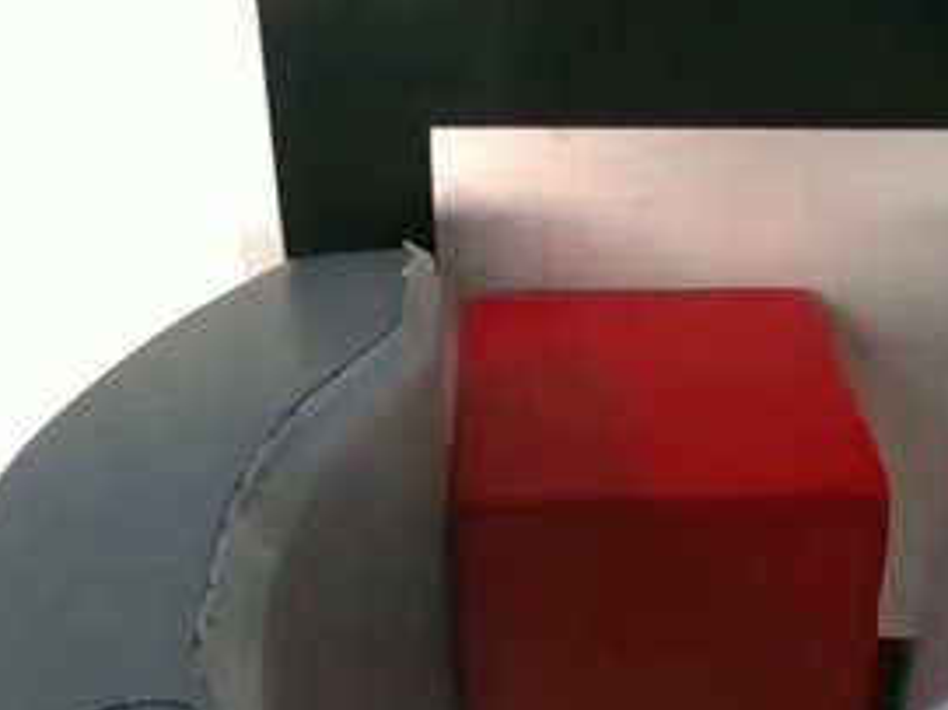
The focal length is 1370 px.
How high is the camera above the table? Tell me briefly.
The camera is at 14.3 cm.

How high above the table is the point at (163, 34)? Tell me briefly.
It's 0.0 cm up.

